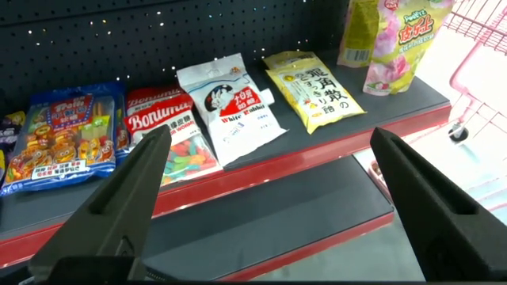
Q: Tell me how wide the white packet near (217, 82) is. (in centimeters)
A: about 12.3 centimeters
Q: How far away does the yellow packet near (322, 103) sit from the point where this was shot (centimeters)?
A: about 51.0 centimeters
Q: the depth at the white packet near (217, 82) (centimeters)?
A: about 51.5 centimeters
